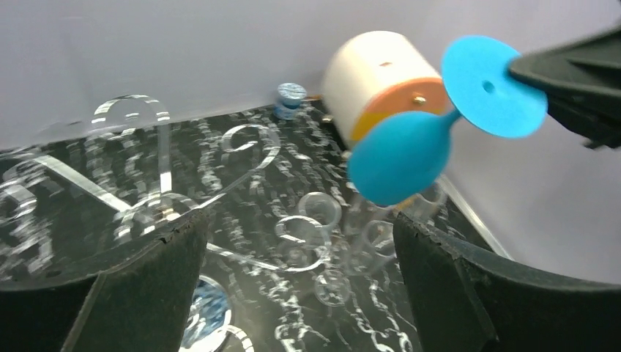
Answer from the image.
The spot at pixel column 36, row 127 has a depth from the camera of 23 in.
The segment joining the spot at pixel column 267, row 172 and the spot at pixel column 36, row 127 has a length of 17 in.
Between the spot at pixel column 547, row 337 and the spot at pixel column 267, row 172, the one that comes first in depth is the spot at pixel column 547, row 337.
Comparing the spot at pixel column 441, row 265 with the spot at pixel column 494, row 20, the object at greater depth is the spot at pixel column 494, row 20.
